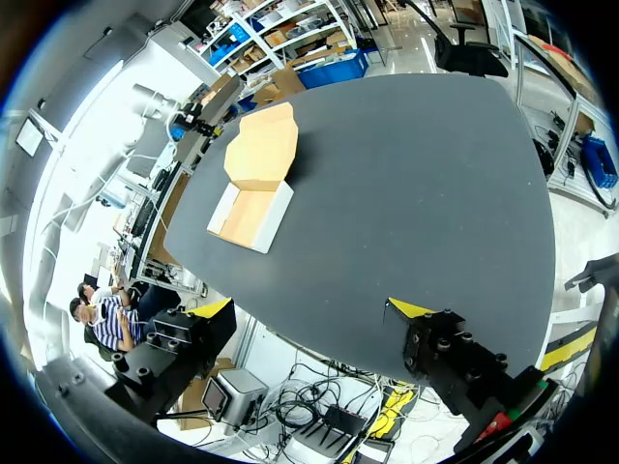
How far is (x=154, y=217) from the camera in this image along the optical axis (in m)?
1.16

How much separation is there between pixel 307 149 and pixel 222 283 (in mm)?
364

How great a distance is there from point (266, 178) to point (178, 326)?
388 millimetres

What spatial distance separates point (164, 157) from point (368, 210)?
2.79 metres

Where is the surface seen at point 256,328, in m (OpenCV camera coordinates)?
(-0.349, 0.605, 1.157)

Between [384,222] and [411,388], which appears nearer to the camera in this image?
[384,222]

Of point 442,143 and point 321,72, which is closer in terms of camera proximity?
point 442,143

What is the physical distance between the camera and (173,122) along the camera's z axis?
51.6cm

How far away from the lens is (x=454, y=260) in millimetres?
220

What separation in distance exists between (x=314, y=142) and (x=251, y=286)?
0.35 m

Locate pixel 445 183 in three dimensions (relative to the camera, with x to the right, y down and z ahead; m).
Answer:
(0.208, -0.077, 0.262)

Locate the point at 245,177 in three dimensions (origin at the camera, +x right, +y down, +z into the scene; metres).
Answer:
(-0.160, -0.132, 0.458)

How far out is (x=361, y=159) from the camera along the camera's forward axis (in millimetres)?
361

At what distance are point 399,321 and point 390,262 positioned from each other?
0.19m

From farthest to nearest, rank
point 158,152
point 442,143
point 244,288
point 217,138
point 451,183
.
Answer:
point 158,152 > point 217,138 > point 244,288 > point 442,143 > point 451,183

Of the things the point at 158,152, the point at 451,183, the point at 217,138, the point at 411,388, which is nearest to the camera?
the point at 451,183

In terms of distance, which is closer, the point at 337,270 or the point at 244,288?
the point at 337,270

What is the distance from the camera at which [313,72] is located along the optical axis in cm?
191.8

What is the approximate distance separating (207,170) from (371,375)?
116.3cm

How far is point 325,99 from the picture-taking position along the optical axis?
51.7 centimetres

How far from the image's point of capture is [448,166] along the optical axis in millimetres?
267

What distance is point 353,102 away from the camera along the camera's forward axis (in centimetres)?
44.6

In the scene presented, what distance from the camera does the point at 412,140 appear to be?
12.56 inches
